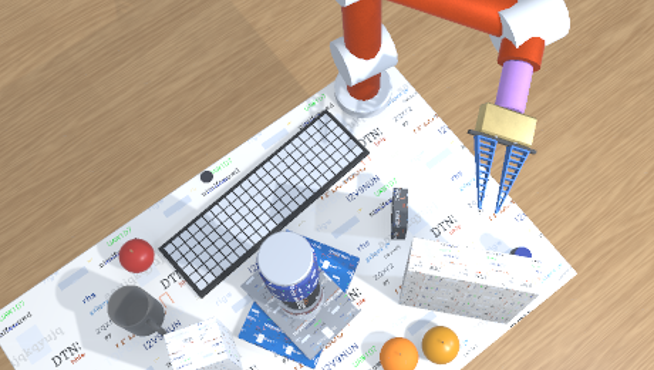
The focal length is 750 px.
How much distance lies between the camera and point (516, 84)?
1.153m

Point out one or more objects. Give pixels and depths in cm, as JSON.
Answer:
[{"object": "jar", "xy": [287, 266], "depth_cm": 111.5}]

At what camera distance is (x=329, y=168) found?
1.499 meters

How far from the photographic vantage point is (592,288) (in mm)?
2209

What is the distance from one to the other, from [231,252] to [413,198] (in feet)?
1.212

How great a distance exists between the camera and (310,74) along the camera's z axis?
2487 mm

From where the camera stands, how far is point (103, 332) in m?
1.422

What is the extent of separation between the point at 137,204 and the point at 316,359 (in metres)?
1.165

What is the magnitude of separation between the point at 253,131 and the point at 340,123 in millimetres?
931

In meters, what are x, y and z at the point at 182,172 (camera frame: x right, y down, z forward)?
(-0.450, -0.038, 2.388)

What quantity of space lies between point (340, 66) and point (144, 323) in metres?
0.585

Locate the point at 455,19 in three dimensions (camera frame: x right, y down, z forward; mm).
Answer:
(202, -260, 1179)

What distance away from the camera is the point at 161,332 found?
1.339 meters

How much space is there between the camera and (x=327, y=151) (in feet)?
4.949

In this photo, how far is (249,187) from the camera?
4.887ft
